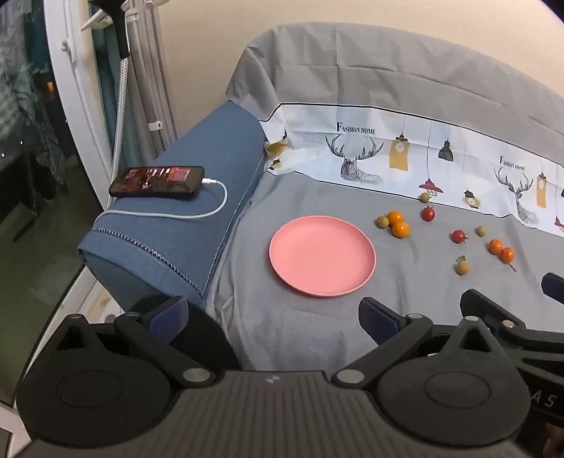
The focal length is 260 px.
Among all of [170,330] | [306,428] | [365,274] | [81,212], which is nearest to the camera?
[306,428]

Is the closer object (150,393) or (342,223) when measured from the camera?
(150,393)

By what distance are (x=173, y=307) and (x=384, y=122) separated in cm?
78.4

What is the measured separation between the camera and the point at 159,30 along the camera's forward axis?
75.2cm

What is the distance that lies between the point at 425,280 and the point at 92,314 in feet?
3.98

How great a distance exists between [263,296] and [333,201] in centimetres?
31.7

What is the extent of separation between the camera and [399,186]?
0.67 m

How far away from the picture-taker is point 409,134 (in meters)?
0.69

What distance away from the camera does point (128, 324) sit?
8.2cm

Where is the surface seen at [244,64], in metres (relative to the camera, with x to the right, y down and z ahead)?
(-0.097, -0.526, 0.678)

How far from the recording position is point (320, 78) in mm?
673

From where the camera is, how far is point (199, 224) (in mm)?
396

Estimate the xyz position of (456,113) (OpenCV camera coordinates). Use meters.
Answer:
(0.578, -0.391, 0.624)

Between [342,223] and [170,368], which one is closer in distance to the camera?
[170,368]

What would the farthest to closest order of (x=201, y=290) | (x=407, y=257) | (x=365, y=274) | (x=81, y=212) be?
1. (x=81, y=212)
2. (x=407, y=257)
3. (x=365, y=274)
4. (x=201, y=290)

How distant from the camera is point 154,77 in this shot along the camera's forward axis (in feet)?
2.70

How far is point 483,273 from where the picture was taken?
0.44 metres

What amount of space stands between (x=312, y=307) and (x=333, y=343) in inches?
2.91

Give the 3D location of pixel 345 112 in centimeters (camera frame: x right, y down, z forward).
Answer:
(21.2, -37.4, 71.6)

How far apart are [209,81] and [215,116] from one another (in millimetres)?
418

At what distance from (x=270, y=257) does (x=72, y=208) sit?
1278 millimetres

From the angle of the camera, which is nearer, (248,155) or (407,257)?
(407,257)

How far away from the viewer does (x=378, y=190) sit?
0.66m
